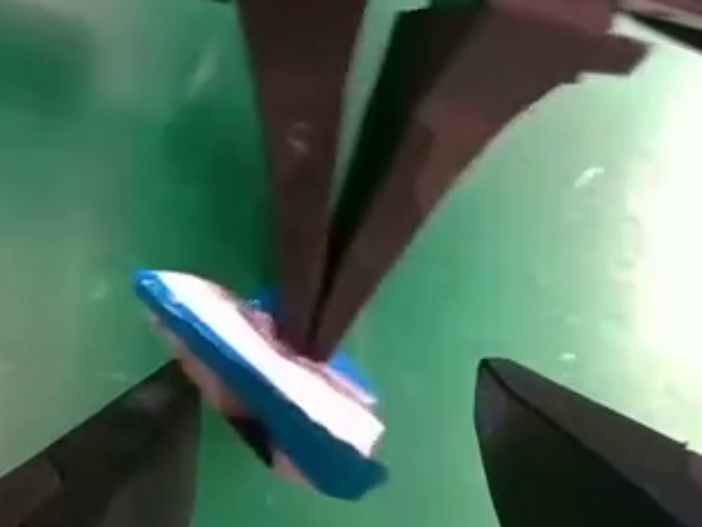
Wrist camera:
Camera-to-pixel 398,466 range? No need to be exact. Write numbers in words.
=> Fifteen centimetres
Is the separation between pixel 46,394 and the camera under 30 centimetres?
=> Yes
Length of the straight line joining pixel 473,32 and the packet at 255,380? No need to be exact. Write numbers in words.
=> Six centimetres
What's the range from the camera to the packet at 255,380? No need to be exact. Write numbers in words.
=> Ten centimetres
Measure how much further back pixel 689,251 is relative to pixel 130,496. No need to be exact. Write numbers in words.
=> Fifteen centimetres
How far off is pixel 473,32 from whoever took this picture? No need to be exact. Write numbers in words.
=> Twelve centimetres
